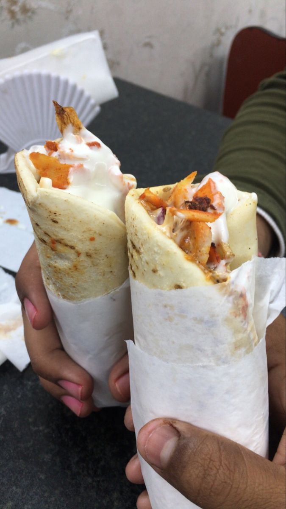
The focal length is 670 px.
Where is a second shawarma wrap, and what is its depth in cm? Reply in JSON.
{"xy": [81, 243], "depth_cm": 32.1}
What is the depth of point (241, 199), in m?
0.316
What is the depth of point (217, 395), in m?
0.310
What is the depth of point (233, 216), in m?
0.308
